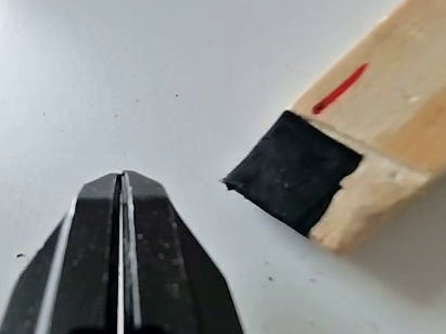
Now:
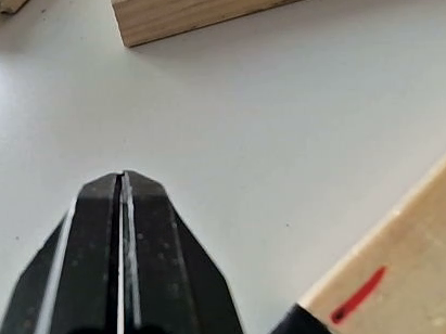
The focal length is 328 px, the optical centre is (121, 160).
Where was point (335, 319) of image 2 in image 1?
[316, 110]
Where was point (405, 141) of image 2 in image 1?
out of view
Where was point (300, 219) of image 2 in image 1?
[298, 59]
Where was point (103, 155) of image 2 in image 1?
[114, 36]
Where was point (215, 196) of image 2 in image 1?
[218, 53]
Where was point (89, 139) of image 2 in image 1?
[101, 24]
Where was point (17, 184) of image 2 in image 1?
[39, 73]
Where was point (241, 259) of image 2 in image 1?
[241, 100]
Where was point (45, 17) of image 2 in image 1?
out of view
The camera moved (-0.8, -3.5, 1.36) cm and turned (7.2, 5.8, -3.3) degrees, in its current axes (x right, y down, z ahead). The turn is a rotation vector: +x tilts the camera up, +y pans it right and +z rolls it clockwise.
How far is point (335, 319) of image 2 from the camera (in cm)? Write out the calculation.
Match in image 1: (316, 110)
Lens distortion: small
Without the rotation = (316, 110) rotated by (-7.2, -5.8, 3.3) degrees = (273, 163)
Parallax in y = 163 - 319 = -156 px
Pixels from centre = 163 - 160 = 3 px
Depth = (focal length × move down - pixels from centre × move ahead) / parallax = (328 × (-3.5) - 3 × 1.36) / (-156) = (-1148 - 4.08) / (-156) = -1152.08 / (-156) = 7.4 cm
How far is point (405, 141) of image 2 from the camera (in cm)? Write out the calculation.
Match in image 1: out of view, so can't triangulate
Depth ≈ 10.9 cm
